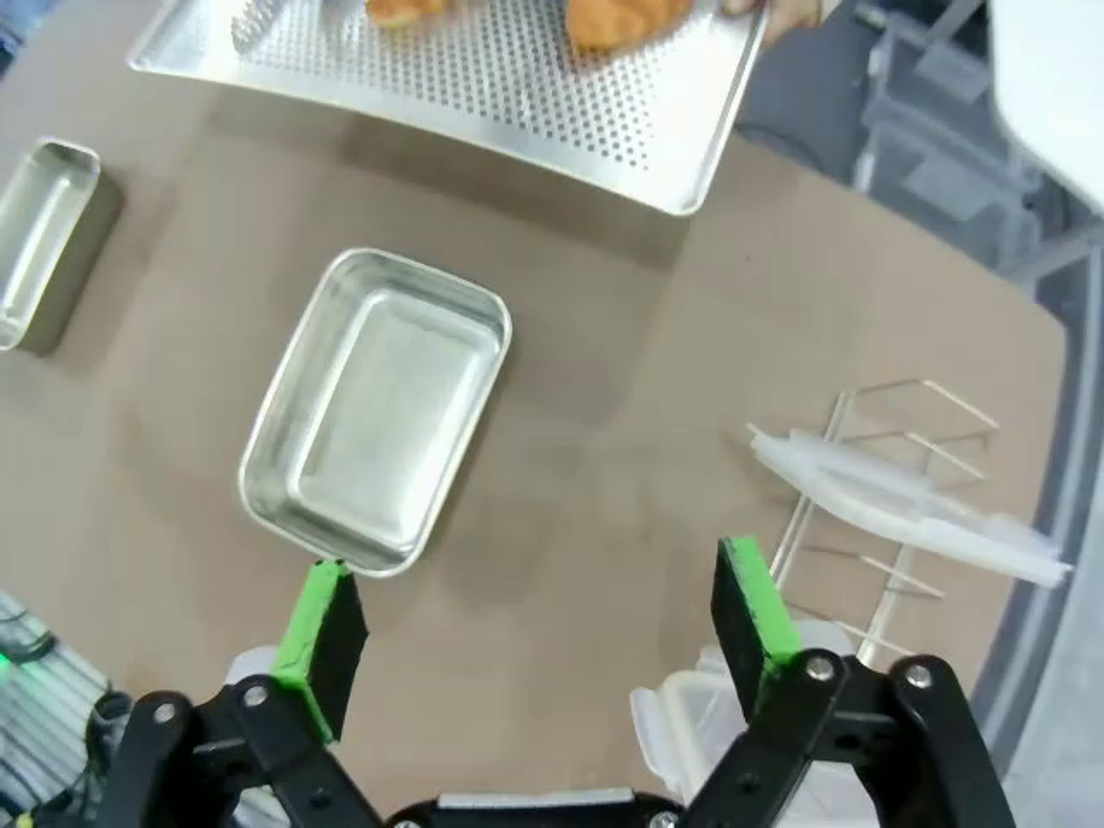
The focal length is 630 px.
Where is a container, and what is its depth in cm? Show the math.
Position in the image: (376, 395)
Edges: (312, 549), (431, 268)
Apparent size = sqrt((431 - 312)**2 + (549 - 268)**2) = 305 px
Actual size ~ 19.5 cm
Depth = focal length * actual size / apparent size = 630 * 19.5 / 305 = 40.3 cm
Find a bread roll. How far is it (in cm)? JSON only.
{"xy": [599, 25], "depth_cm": 30.6}
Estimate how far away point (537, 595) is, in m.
0.404
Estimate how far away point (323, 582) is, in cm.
12.1
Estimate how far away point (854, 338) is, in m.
0.416
